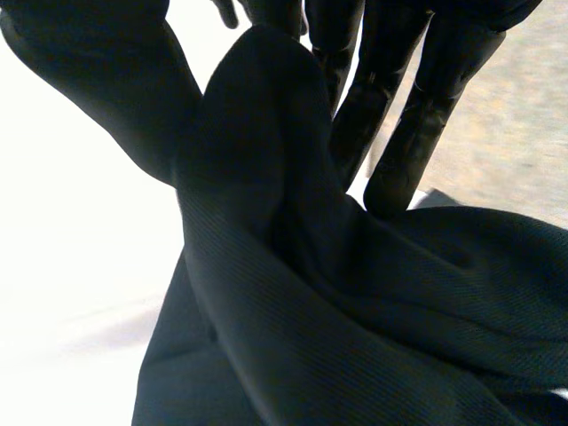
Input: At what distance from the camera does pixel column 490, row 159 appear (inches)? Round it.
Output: 26 inches.
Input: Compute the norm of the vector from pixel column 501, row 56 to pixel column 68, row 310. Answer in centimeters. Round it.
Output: 90 centimeters.
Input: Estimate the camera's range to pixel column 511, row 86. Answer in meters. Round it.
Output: 0.61 meters.
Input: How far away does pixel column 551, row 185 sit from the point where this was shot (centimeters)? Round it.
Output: 58 centimeters.
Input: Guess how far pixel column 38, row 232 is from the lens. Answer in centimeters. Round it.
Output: 56 centimeters.
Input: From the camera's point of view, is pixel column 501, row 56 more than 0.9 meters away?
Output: No.
